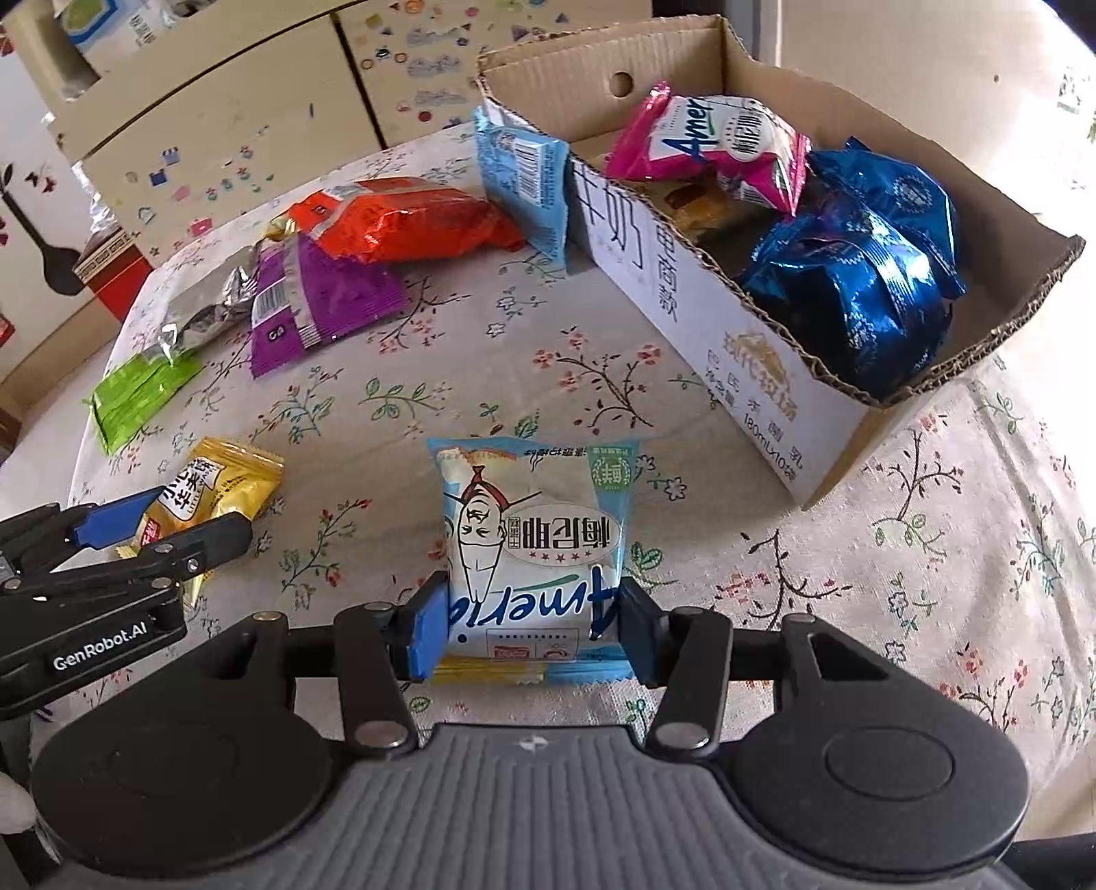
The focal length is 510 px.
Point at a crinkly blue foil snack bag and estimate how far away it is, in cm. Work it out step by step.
Pixel: (534, 517)
Opposite edges: (446, 558), (622, 562)
Size in the image = sqrt((622 - 446)^2 + (562 - 558)^2) = 176 px
Real size: about 4.6 cm
Distance = focal length * real size / size in the image = 510 * 4.6 / 176 = 13.3 cm
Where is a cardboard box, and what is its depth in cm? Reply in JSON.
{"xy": [576, 87], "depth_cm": 25.9}
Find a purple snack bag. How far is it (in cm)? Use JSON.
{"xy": [314, 298], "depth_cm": 24.1}
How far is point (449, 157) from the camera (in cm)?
34.2
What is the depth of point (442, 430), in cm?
20.8
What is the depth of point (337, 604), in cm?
18.0
